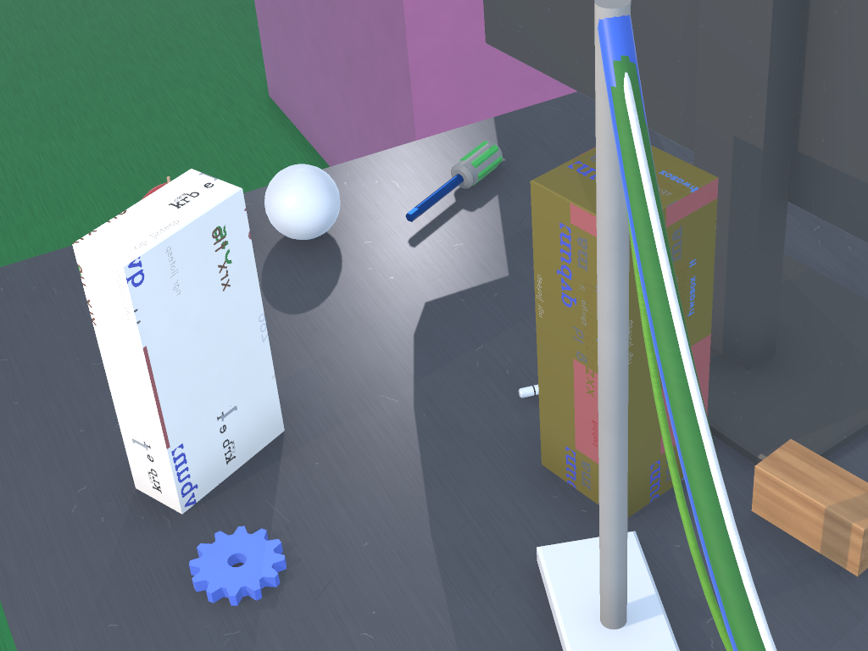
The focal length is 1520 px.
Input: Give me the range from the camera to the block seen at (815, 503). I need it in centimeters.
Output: The scene depth at the block seen at (815, 503) is 84.2 cm.
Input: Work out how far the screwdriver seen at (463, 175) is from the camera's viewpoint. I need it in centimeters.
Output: Along the camera's viewing axis, the screwdriver seen at (463, 175) is 118.1 cm out.
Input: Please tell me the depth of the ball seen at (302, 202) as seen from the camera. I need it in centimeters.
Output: In this image, the depth of the ball seen at (302, 202) is roughly 111.4 cm.
